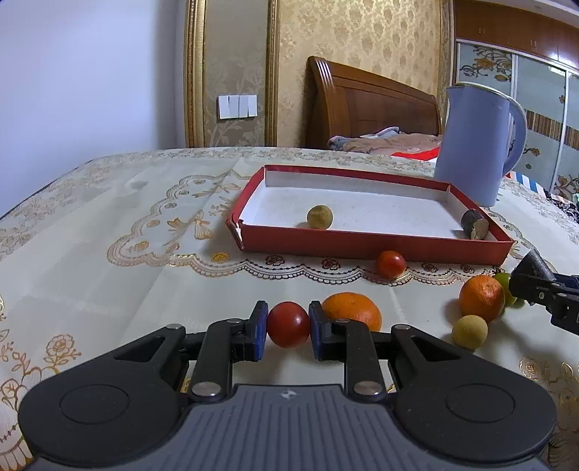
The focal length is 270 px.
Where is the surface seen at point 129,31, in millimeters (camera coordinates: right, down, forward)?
(-547, -707, 631)

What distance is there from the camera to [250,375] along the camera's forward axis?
153 millimetres

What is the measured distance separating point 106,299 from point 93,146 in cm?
80.3

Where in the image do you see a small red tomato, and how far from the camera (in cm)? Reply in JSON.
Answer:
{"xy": [289, 324], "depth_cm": 13.0}

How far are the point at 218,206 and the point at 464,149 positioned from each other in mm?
449

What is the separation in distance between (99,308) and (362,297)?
0.688 feet

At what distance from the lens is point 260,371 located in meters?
0.156

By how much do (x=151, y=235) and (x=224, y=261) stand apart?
0.354ft

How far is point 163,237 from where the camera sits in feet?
0.953

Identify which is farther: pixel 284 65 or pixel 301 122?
pixel 301 122

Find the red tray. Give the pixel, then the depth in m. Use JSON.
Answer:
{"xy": [364, 245], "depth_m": 0.255}

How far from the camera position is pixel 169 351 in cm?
7.5

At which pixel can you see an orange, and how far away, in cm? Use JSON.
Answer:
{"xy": [351, 310], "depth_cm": 16.5}

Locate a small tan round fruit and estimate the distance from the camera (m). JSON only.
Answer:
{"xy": [320, 216], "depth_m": 0.302}

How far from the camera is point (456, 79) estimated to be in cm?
278.5

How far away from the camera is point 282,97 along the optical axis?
1.145 meters

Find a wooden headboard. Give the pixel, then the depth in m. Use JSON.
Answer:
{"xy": [364, 103], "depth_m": 1.417}

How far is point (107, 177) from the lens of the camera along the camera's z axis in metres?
0.487

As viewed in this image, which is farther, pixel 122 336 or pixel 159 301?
pixel 159 301

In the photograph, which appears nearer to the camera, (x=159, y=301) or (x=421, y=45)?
(x=159, y=301)

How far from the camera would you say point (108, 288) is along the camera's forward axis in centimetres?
20.8

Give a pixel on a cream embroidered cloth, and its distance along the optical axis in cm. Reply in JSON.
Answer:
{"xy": [106, 254], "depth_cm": 25.3}

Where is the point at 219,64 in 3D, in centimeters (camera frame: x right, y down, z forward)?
(-25.5, -62.8, 85.1)
